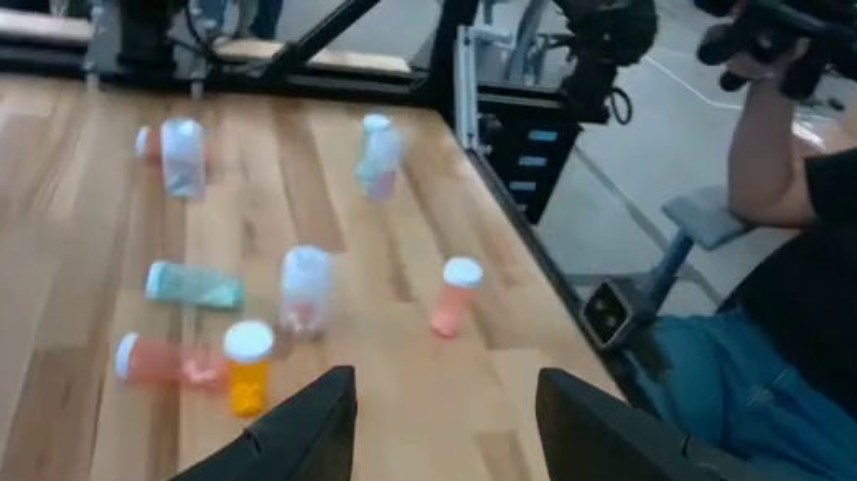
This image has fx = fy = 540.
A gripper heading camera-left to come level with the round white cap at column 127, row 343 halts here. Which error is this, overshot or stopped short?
Stopped short.
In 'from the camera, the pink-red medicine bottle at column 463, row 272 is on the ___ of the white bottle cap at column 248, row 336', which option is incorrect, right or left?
Left.
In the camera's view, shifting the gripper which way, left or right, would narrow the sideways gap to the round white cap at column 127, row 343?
Left.
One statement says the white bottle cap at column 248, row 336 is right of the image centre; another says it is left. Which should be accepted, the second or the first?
The second.
